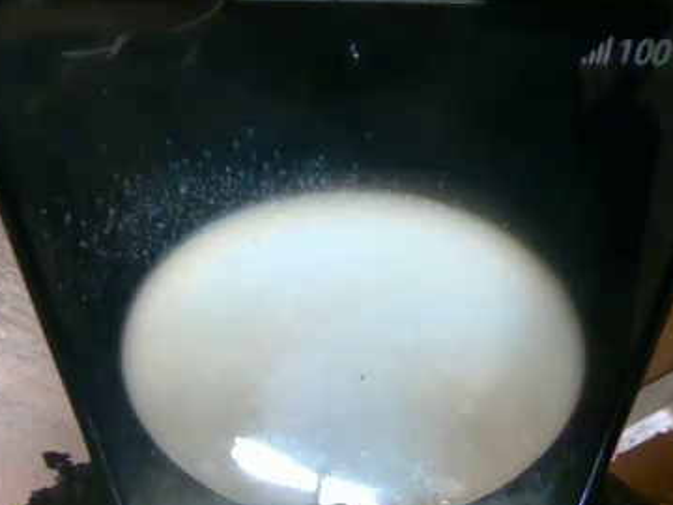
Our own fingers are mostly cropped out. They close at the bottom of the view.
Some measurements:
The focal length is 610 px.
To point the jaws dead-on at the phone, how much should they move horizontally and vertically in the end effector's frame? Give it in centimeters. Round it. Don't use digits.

Left by one centimetre, up by six centimetres.

